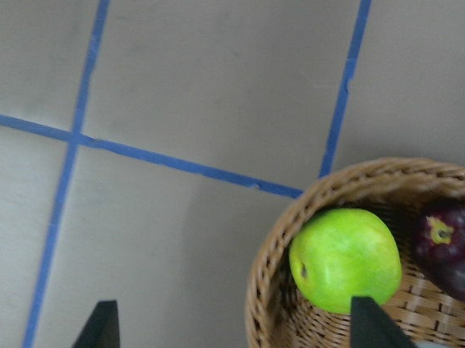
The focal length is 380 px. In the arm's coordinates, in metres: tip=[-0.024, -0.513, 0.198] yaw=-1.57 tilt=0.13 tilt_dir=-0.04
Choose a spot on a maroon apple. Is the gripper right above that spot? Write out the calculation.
Maroon apple: pixel (438, 235)
Going straight down, the gripper lands at: (216, 237)
Offset right in the image ~ 0.171 m
Offset up in the image ~ 0.009 m
Image right, in the arm's axes = (cos(yaw), sin(yaw)) = (cos(-1.57), sin(-1.57)) = (0.001, -1.000)
Image up, in the arm's axes = (-sin(yaw), cos(yaw)) = (1.000, 0.001)
Move = offset right * image right + offset up * image up = 0.171 * (0.001, -1.000) + 0.009 * (1.000, 0.001) = (0.009, -0.171) m
New position = tip + move = (-0.024, -0.513) + (0.009, -0.171) = (-0.015, -0.684) m
Length of the move = sqrt(0.009**2 + (-0.171)**2) = 0.171 m
Lined up (within 0.02 m)? 0.171 >= 0.02, so no
